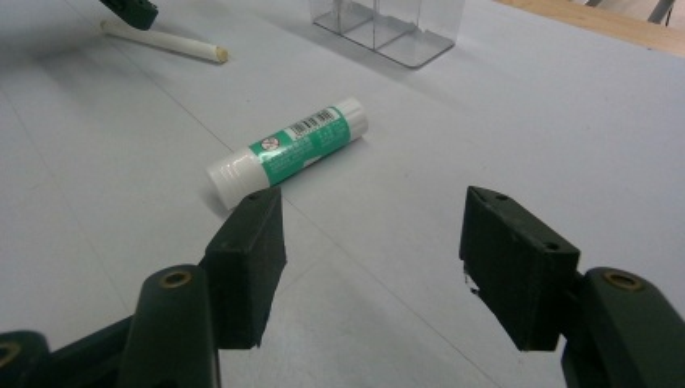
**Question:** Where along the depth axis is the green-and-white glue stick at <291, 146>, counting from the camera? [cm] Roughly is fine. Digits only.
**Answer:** 19

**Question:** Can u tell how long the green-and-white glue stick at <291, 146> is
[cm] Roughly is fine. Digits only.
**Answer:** 10

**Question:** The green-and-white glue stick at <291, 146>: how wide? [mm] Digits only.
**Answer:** 24

